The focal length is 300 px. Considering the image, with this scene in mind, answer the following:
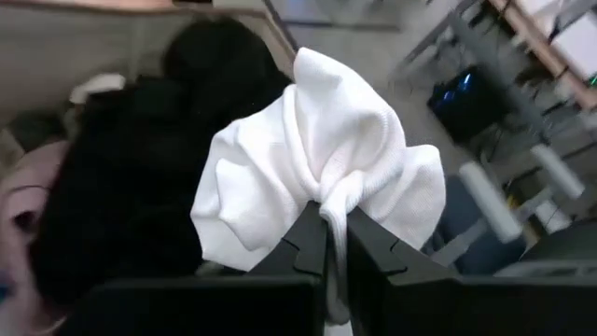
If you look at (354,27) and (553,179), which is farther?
(354,27)

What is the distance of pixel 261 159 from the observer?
0.360 feet

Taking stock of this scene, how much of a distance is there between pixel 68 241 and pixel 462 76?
284.6 cm

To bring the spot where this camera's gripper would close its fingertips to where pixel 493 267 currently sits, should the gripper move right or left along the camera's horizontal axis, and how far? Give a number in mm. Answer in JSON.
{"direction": "right", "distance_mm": 679}

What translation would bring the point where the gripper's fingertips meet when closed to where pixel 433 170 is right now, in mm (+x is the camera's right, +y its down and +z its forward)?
(41, -18, 6)

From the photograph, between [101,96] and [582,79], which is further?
[582,79]

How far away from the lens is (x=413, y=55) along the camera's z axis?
2.856 metres

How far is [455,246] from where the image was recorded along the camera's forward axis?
3.405ft

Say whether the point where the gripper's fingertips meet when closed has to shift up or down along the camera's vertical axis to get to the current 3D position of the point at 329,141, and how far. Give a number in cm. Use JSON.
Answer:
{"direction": "up", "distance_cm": 2.8}

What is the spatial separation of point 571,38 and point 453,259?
2136 mm

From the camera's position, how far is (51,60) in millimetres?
273

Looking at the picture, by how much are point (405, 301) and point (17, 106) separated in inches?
15.14

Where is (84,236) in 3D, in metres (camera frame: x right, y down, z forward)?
(-0.156, 0.049, 0.217)

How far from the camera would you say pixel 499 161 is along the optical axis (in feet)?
8.889

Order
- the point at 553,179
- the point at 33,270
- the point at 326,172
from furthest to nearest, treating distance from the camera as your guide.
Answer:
the point at 553,179 → the point at 33,270 → the point at 326,172

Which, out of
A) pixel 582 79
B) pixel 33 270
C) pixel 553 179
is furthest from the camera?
pixel 582 79

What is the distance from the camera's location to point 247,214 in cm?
10.9

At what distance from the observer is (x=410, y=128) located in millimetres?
2350

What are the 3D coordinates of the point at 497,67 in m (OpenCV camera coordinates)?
(1.634, -0.829, 2.452)

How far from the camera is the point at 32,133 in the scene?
305mm

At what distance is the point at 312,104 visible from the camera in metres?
0.113

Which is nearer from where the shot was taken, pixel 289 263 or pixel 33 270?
pixel 289 263

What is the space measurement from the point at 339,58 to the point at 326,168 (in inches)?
95.31

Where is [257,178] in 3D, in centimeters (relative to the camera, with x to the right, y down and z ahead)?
(-1.5, 0.4, 11.2)

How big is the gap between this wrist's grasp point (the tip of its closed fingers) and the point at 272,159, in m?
0.030

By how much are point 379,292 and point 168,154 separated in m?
0.196
